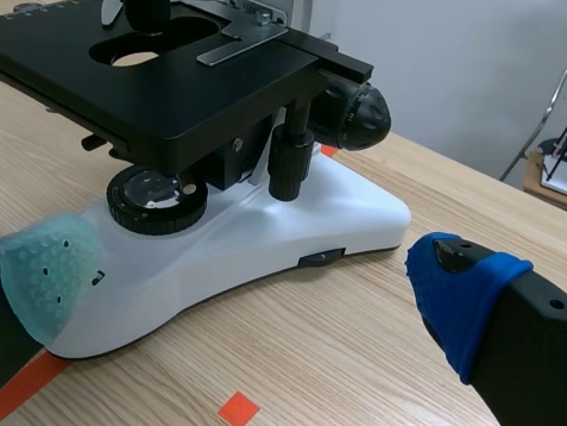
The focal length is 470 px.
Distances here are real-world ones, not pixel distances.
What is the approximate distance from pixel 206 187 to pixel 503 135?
1.276m

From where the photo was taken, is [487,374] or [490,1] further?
[490,1]

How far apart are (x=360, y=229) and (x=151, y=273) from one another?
0.172 metres

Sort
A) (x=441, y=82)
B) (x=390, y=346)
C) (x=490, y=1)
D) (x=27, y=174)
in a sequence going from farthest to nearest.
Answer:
(x=441, y=82) > (x=490, y=1) > (x=27, y=174) > (x=390, y=346)

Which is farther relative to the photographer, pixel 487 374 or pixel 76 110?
pixel 76 110

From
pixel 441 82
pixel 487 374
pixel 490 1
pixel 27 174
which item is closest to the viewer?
pixel 487 374

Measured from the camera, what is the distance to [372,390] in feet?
1.018

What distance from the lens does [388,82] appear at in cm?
141.1

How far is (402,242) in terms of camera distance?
1.407 ft

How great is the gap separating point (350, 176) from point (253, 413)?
0.692 feet

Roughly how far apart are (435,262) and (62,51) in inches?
7.69

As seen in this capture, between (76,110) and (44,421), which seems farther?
(44,421)

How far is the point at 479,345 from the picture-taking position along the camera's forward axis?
0.099 metres

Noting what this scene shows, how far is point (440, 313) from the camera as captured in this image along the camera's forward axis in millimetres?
109

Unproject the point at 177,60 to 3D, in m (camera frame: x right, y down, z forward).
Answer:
(-0.051, -0.073, 0.228)

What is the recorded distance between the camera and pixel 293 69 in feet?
0.779

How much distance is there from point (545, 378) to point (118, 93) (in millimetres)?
183

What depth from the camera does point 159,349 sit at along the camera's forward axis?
0.313 m

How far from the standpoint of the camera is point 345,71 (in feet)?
0.821

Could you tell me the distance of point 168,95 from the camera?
20.2 centimetres

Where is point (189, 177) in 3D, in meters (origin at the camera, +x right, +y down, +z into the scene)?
(-0.065, -0.024, 0.325)

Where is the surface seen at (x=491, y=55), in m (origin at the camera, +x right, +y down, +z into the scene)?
(0.563, -0.426, 1.268)

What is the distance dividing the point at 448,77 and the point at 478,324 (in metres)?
1.379
